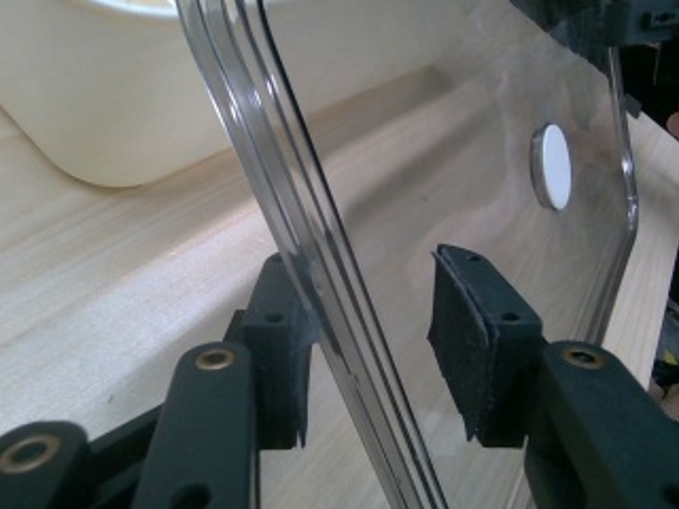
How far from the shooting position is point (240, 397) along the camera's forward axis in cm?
6.0

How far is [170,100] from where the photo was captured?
143 millimetres

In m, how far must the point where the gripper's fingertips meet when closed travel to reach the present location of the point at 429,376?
0.084

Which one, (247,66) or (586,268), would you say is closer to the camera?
(247,66)

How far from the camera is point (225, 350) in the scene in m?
0.070

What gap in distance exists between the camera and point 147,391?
138 mm

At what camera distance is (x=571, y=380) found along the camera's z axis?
0.062m

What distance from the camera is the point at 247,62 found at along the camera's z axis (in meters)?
0.074

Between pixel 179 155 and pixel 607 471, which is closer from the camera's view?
pixel 607 471

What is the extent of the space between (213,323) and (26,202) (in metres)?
0.075

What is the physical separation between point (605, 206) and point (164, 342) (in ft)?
0.958

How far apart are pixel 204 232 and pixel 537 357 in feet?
0.445

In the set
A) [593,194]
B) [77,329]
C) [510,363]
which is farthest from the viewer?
[593,194]

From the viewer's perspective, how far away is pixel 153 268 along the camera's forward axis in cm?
16.0

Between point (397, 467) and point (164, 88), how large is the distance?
121 mm

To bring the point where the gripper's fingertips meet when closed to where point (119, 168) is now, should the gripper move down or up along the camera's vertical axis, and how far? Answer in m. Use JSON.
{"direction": "up", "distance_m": 0.037}

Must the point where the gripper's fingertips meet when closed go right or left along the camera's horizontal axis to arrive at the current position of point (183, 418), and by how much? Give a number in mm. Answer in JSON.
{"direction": "left", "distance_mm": 26}

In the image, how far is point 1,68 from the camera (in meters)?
0.144

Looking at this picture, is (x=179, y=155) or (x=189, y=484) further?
(x=179, y=155)

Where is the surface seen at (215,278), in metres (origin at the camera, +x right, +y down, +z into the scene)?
(-0.046, 0.009, 0.168)

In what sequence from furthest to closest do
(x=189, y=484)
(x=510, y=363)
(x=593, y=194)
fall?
1. (x=593, y=194)
2. (x=510, y=363)
3. (x=189, y=484)

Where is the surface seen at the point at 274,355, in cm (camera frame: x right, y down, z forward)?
(-1.1, 1.6, 7.4)

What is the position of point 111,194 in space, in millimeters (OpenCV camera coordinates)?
(-84, -22, 168)

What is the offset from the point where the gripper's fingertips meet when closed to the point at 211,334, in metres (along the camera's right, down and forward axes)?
(-0.051, 0.020, 0.042)

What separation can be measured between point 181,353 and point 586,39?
31.8 cm

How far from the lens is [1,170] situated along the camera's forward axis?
155mm
